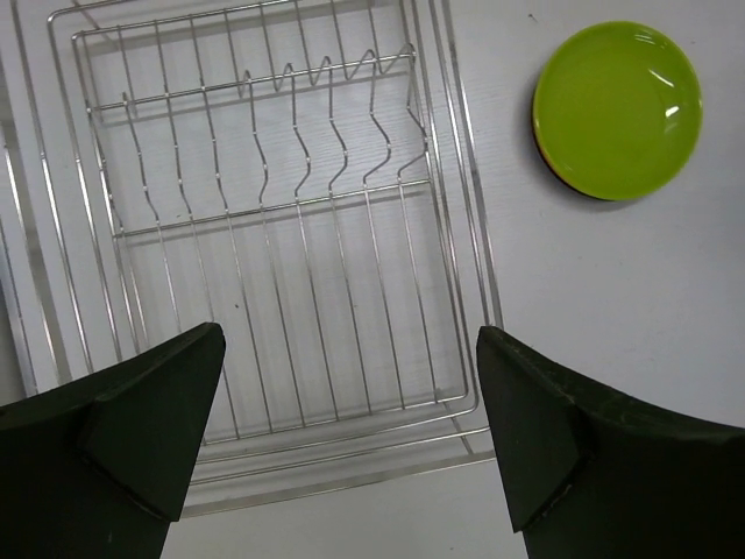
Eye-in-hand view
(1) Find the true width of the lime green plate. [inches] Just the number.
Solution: 6.0
